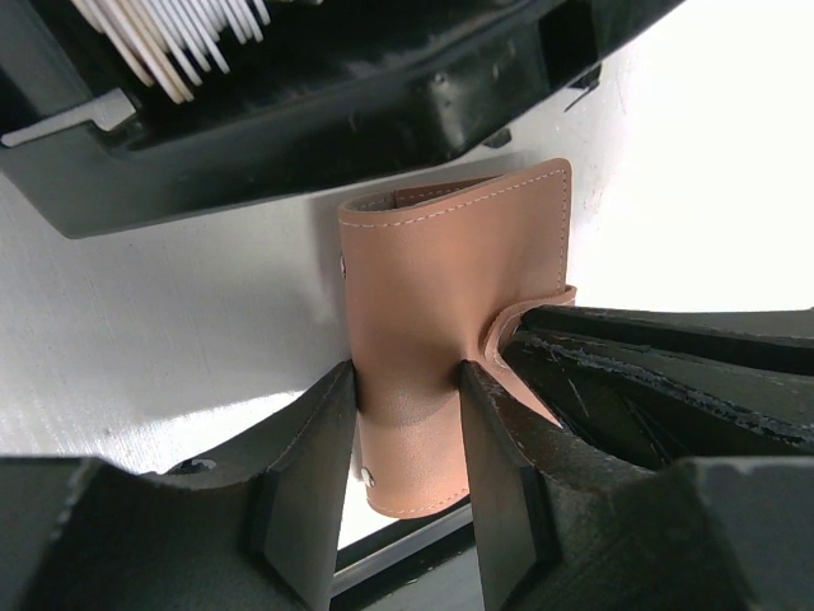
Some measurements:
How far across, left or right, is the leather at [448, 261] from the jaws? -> right by 11 millimeters
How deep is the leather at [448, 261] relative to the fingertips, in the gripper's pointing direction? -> 10 millimeters
